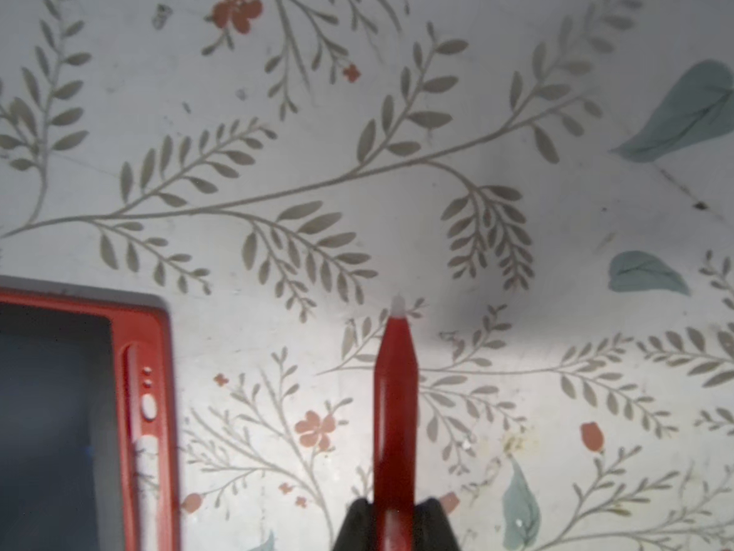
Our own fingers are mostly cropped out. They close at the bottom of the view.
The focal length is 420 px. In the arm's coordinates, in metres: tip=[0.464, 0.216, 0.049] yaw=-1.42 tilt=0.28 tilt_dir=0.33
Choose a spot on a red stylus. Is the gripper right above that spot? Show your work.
Red stylus: at (394, 409)
Spot straight below the gripper: (403, 524)
Gap right in the image ≈ -0.002 m
Gap up in the image ≈ 0.028 m
Image right, in the arm's axes = (cos(yaw), sin(yaw)) = (cos(-1.42), sin(-1.42)) = (0.150, -0.989)
Image up, in the arm's axes = (-sin(yaw), cos(yaw)) = (0.989, 0.150)
Move = gap right × image right + gap up × image up = -0.002 × (0.150, -0.989) + 0.028 × (0.989, 0.150) = (0.027, 0.006) m
Target = tip + move = (0.464, 0.216) + (0.027, 0.006) = (0.491, 0.222) m
Distance to move = √(0.027² + 0.006²) = 0.028 m
Lined up (within 0.02 m)? 0.028 ≥ 0.02, so no
